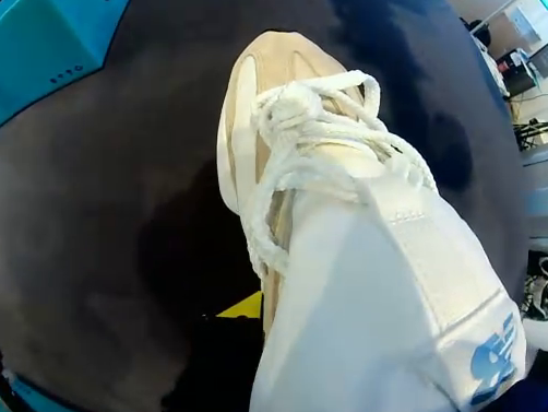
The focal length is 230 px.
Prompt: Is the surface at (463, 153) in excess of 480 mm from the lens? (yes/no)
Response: No.

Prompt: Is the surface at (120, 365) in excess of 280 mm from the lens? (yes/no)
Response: No.

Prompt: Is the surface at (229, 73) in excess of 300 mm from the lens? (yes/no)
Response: No.

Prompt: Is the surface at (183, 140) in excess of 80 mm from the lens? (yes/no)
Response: Yes.

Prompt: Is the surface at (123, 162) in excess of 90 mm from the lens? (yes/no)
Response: Yes.

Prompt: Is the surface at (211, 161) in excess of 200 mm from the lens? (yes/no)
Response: No.

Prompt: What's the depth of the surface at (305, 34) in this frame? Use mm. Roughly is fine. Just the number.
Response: 188

